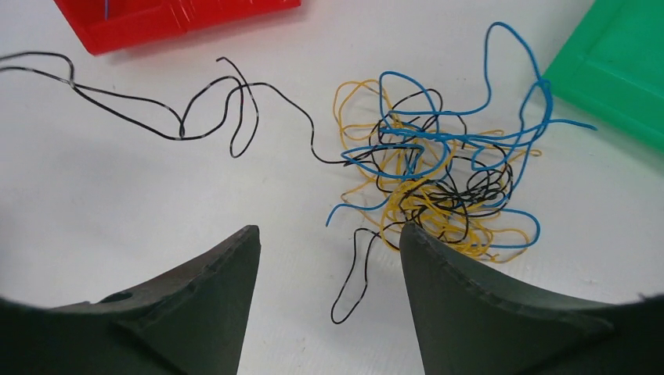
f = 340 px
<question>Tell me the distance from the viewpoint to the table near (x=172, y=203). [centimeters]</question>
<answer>It's about 32.2cm away.</answer>
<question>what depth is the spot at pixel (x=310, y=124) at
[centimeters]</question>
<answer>The depth is 30.2cm.</answer>
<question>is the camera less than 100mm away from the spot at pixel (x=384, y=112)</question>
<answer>no</answer>
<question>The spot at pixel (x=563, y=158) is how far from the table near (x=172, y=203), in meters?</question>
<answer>Straight line: 0.331m.</answer>
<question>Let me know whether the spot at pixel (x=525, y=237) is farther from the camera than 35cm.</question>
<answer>no</answer>
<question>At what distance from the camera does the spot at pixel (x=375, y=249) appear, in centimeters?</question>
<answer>The depth is 26.2cm.</answer>
